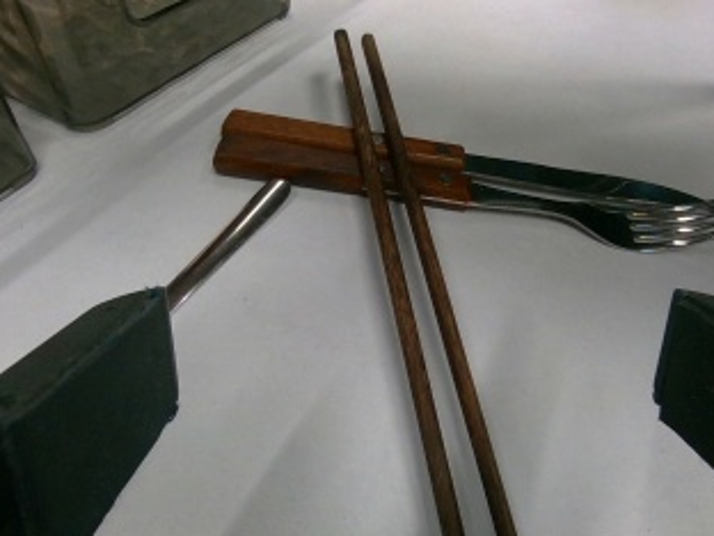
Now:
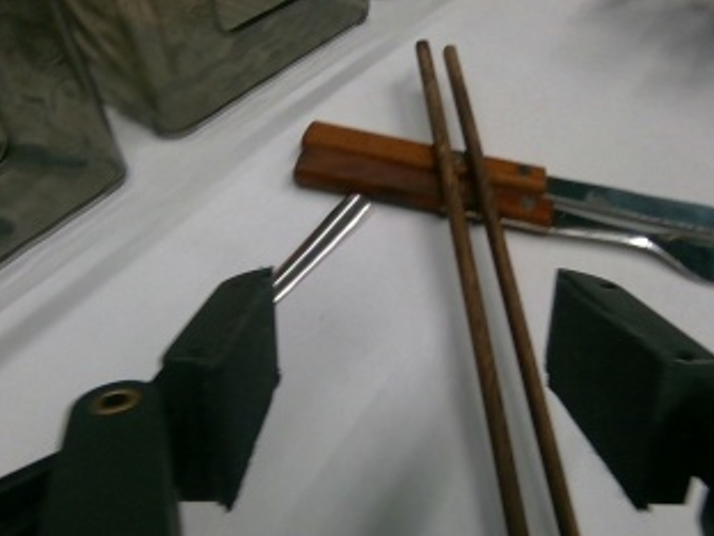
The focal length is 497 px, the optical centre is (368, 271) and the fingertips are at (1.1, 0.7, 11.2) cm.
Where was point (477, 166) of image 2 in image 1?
[395, 147]
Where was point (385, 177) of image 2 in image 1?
[307, 160]
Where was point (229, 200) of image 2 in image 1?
[148, 190]
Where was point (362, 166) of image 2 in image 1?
[284, 150]
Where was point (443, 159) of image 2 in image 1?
[362, 141]
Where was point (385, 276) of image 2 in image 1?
[309, 255]
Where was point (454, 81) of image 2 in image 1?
[372, 67]
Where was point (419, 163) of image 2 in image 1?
[340, 146]
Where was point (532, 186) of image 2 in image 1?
[450, 164]
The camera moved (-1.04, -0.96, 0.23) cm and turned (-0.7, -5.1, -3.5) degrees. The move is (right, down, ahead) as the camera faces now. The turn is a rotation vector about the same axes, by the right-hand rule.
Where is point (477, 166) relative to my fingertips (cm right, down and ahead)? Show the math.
Match in image 1: (395, 147)
Lens distortion: small
With the camera's turn undone = (395, 147) rotated by (0.7, 5.1, 3.5) degrees = (448, 143)
Shift in x = 448 - 477 = -29 px
Pixels from centre = 448 - 368 = 80 px
Depth = (focal length * move right - pixels from centre * move ahead) / shift = (497 * (-1.04) - 80 * 0.23) / (-29) = (-516.88 - 18.4) / (-29) = -535.28 / (-29) = 18.5 cm
Right of the camera = (x - centre x) * depth / focal length = (477 - 368) * 18.5 / 497 = 4.1 cm
Down from the camera = (y - centre y) * depth / focal length = (166 - 271) * 18.5 / 497 = -3.9 cm
From the fingertips = (right, down, depth) - fingertips = (4.1, -3.9, 18.5) - (1.1, 0.7, 11.2) = (3.0, -4.6, 7.3) cm
If I closed now, would that point be between the fingertips? no
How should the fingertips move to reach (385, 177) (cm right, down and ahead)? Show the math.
Match in image 1: (307, 160)
Lens distortion: small
With the camera's turn undone = (307, 160) rotated by (0.7, 5.1, 3.5) degrees = (358, 152)
Shift in x = 358 - 385 = -27 px
Pixels from centre = 358 - 368 = -10 px
Depth = (focal length * move right - pixels from centre * move ahead) / shift = (497 * (-1.04) - (-10) * 0.23) / (-27) = (-516.88 - (-2.3)) / (-27) = -514.58 / (-27) = 19.1 cm
Right of the camera = (x - centre x) * depth / focal length = (385 - 368) * 19.1 / 497 = 0.7 cm
Down from the camera = (y - centre y) * depth / focal length = (177 - 271) * 19.1 / 497 = -3.6 cm
From the fingertips = (right, down, depth) - fingertips = (0.7, -3.6, 19.1) - (1.1, 0.7, 11.2) = (-0.4, -4.3, 7.9) cm
If I closed now, would that point be between the fingertips? no
